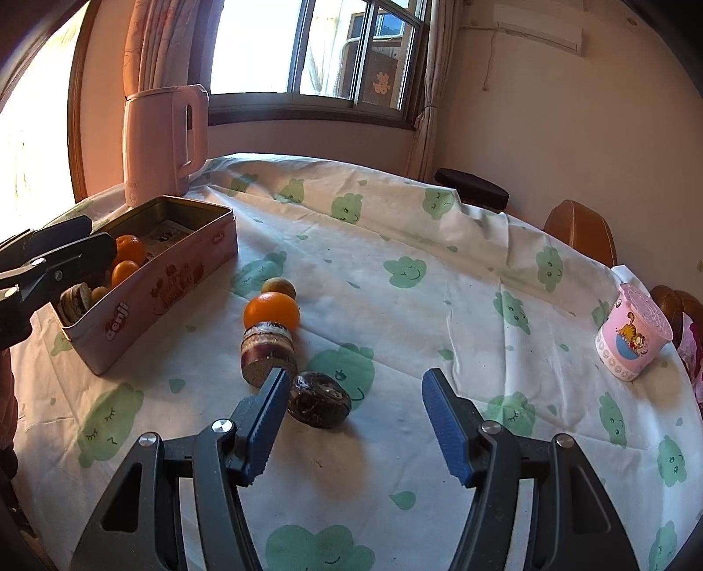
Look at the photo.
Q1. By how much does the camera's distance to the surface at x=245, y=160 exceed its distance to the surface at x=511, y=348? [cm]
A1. 19.1

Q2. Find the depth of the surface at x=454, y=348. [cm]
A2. 20.3

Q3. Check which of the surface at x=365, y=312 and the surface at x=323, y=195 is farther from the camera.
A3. surface at x=323, y=195

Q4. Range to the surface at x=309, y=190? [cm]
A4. 36.3

